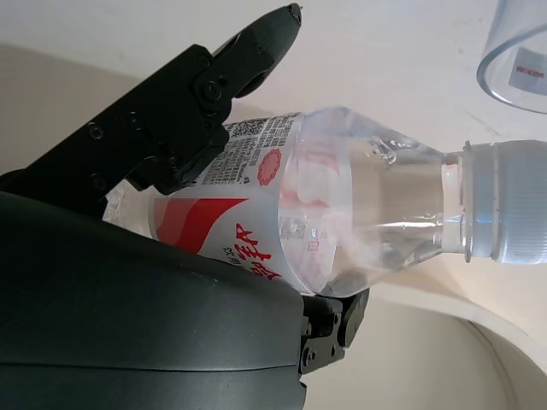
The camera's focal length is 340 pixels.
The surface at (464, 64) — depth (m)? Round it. Estimated at 0.27 metres.
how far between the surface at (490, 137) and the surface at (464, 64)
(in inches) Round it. 5 inches or so.
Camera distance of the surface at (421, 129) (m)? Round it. About 0.35 metres.
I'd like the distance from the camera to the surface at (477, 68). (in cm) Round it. The depth is 28 centimetres.
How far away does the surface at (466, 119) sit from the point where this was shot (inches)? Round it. About 13 inches from the camera.
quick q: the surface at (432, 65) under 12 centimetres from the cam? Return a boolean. False
